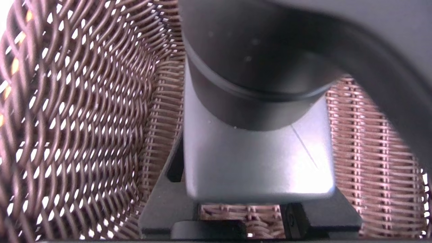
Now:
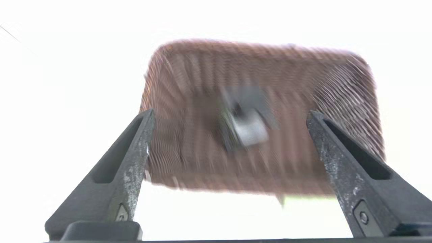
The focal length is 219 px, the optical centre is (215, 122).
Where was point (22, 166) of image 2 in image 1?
out of view
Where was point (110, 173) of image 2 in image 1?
on the gripper
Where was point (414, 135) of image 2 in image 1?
out of view
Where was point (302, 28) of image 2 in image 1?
out of view
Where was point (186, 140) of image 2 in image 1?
[162, 165]
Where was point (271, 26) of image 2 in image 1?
out of view
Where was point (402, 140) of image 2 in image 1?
out of view
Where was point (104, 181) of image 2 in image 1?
on the gripper
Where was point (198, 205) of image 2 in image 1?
out of view
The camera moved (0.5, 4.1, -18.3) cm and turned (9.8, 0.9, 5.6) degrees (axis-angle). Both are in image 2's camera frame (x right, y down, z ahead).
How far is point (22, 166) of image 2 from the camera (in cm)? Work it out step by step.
Match in image 1: out of view, so can't triangulate
Depth: about 34.8 cm
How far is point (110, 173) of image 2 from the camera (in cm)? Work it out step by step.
Match in image 1: it moves with the camera, so can't triangulate
Depth: about 11.3 cm
